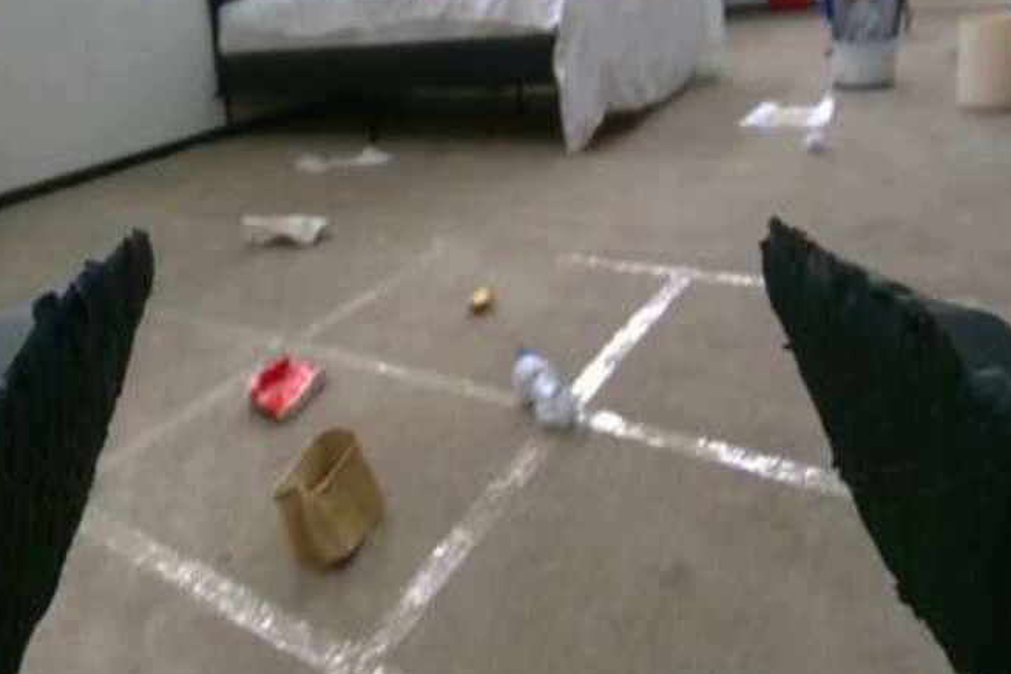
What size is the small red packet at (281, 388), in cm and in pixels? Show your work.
Real size: about 11.6 cm
Edges: (261, 412), (305, 362)
Size in pixels = sqrt((305 - 261)^2 + (412 - 362)^2) = 67 px
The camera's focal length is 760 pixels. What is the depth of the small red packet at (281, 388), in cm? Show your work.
Distance from the camera = focal length * real size / size in pixels = 760 * 11.6 / 67 = 131.6 cm
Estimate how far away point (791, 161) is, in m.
2.27
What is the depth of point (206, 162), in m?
3.33
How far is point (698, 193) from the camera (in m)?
2.10
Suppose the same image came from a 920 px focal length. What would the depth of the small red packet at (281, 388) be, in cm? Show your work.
Distance from the camera = focal length * real size / size in pixels = 920 * 11.6 / 67 = 159.3 cm
